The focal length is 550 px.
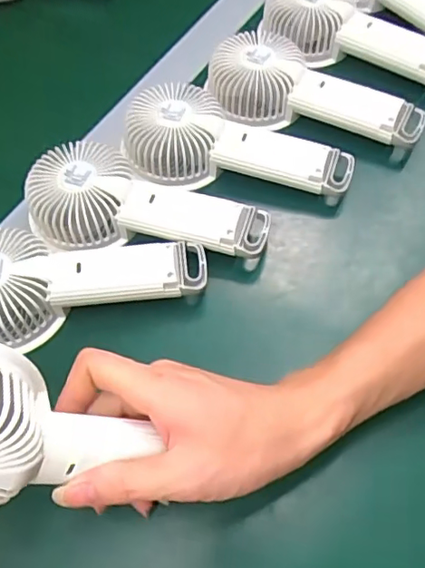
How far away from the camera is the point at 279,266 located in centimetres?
40.0

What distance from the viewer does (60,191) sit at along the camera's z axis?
386 mm

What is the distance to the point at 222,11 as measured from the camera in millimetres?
658

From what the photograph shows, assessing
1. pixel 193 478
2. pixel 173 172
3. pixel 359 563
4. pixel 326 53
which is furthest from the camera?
pixel 326 53

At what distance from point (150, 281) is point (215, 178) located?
0.116 meters

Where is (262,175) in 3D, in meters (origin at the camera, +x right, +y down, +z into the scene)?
(0.038, -0.082, 0.416)

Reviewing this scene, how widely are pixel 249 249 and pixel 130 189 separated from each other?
3.71 inches

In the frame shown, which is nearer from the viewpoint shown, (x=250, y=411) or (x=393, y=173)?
(x=250, y=411)

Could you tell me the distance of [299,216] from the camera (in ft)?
1.374

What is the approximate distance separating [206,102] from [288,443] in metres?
0.274

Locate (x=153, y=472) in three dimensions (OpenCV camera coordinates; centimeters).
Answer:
(-2.8, 9.1, 26.4)

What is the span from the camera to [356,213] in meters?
0.421

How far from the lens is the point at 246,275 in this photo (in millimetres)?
397

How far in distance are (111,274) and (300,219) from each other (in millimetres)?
150

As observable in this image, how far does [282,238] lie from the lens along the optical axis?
407 mm

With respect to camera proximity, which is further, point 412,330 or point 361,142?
point 361,142

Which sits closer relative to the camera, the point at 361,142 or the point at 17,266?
the point at 17,266

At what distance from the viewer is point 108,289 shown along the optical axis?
1.181 feet

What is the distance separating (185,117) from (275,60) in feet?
0.307

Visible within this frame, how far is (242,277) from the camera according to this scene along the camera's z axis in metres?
0.397

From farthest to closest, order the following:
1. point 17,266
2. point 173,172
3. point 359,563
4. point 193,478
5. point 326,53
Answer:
point 326,53 → point 173,172 → point 17,266 → point 359,563 → point 193,478

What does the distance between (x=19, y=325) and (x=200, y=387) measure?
147mm

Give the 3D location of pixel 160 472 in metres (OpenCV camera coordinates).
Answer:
(-0.025, 0.090, 0.264)
